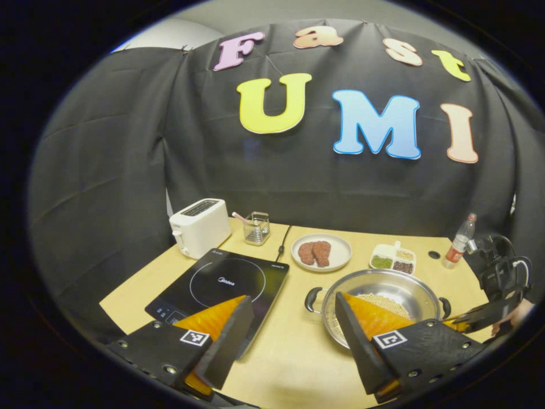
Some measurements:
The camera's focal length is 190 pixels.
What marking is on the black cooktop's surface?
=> A circle with a brand logo
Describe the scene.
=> A light wooden table holds a white toaster, a black induction cooktop, a metal pan and some food in dishes, with a bottle at the right. Behind it hangs a black cloth with colourful letters on it. Two gripper fingers with orange parts reach in from the bottom.
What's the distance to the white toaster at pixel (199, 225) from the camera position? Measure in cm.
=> Approximately 60.7 cm
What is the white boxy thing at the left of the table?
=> It is a toaster.
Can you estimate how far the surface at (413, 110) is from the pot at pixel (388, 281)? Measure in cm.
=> Approximately 75.1 cm
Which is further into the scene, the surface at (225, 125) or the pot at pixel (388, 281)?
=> The surface at (225, 125)
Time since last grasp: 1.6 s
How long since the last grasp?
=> 1.6 s
